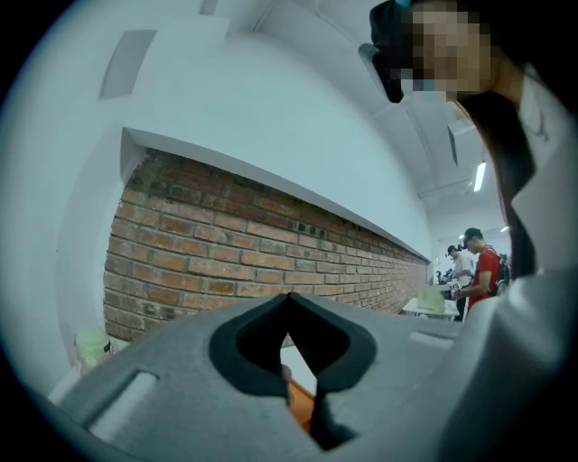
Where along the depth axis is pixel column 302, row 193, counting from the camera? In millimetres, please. Somewhere near 545 millimetres.
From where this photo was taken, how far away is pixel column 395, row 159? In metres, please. About 1.534 metres.
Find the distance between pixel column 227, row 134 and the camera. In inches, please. It's 14.3 inches away.
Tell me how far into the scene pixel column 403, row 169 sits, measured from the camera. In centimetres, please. Around 177.9 centimetres.
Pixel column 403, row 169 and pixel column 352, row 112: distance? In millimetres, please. Somewhere around 1524 millimetres.
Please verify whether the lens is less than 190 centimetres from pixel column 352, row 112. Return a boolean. True
